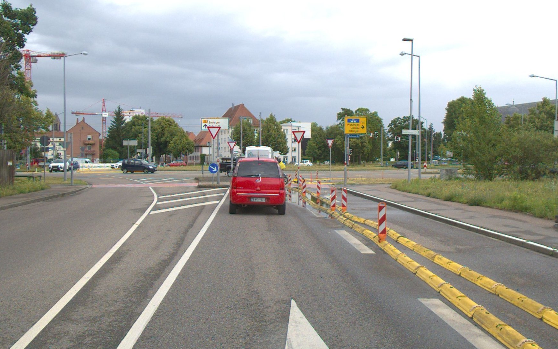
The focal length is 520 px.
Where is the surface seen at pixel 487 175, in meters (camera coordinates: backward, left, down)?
(-33.25, -13.41, 0.05)

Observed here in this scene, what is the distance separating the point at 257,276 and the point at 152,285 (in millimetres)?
1452

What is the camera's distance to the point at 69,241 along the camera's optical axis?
1021 centimetres

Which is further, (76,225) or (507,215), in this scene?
(507,215)

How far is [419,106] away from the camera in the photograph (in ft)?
137

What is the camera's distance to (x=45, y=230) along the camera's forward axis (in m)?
11.9

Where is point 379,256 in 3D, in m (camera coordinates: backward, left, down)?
(-8.84, -1.72, 1.33)

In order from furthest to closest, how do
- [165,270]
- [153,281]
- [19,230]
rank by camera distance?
1. [19,230]
2. [165,270]
3. [153,281]

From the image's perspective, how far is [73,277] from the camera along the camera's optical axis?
6.95 meters

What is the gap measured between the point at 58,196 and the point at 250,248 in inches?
735

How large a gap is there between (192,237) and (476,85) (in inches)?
1148

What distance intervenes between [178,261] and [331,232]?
4.39m

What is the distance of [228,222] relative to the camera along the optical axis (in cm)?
1282

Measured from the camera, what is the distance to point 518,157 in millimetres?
32701

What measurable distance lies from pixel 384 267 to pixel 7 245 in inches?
277

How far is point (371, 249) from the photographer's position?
9201 millimetres

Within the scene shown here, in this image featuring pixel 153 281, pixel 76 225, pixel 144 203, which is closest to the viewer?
pixel 153 281

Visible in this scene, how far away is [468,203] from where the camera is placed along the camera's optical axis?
56.1ft

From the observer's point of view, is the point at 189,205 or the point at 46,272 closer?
the point at 46,272

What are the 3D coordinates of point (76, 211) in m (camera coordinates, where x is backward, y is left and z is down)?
(-16.34, 6.40, 1.12)

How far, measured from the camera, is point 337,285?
6.48m

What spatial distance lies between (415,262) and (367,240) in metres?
2.47

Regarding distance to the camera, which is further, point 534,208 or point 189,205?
point 189,205
